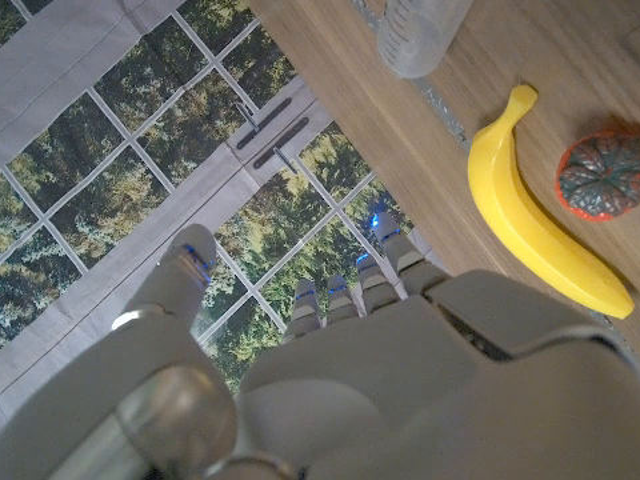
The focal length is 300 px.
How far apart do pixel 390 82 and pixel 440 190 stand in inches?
5.13

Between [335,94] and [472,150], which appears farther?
[335,94]

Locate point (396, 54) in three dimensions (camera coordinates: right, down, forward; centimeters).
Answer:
(5.0, -11.0, 19.3)

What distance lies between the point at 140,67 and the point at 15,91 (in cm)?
22.4

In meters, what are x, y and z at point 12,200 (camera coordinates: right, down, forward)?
(-0.533, -0.062, 0.539)

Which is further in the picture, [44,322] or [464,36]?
[44,322]

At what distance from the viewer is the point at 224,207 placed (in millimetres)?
527

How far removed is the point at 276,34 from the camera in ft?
1.673

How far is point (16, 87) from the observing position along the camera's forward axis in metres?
0.553

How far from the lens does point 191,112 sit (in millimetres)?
539

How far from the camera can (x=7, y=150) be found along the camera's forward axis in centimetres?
54.6

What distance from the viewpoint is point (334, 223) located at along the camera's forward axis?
0.523 metres

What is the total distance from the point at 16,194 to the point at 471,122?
28.17 inches

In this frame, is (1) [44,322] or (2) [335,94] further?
(1) [44,322]

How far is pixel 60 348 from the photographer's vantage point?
0.513 meters

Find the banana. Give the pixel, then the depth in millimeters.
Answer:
[516,215], 228 millimeters

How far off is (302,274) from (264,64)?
13.75 inches

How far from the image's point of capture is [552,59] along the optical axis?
16.1 centimetres
